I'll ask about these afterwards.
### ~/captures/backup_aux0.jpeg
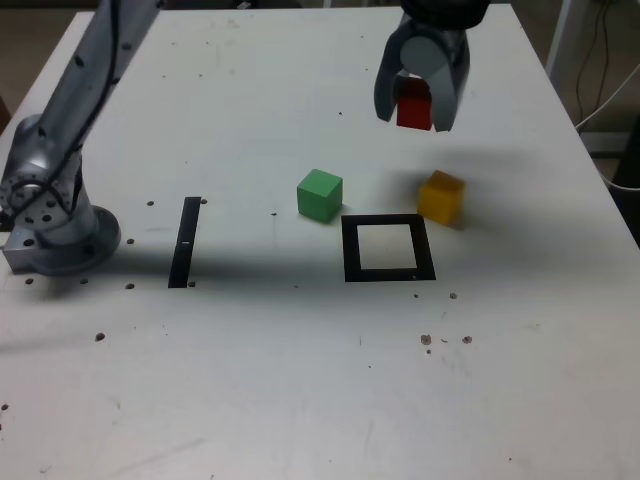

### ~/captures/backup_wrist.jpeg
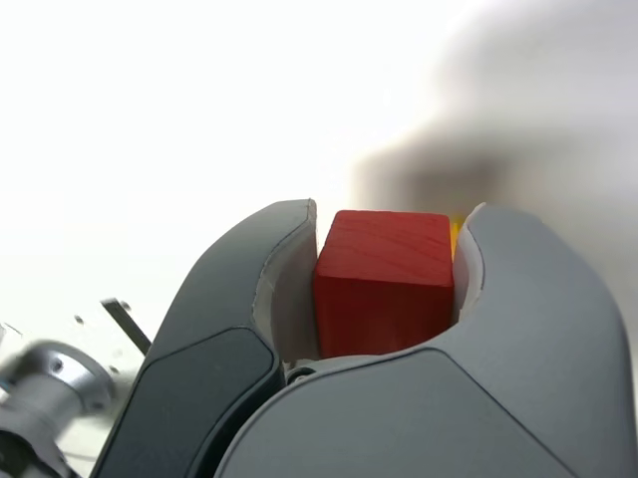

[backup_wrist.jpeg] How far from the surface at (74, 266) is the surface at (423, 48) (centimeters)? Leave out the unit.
31.3
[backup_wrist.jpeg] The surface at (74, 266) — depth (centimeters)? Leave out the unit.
32.6
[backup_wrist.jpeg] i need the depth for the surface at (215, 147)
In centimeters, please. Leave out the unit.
24.2
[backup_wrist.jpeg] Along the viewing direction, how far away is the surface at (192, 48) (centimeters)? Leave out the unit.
21.4
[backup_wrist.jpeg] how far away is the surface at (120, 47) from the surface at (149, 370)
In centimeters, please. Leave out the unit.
22.0
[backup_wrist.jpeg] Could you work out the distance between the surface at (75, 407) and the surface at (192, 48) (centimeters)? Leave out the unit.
36.6
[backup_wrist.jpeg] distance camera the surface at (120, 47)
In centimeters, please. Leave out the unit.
22.3
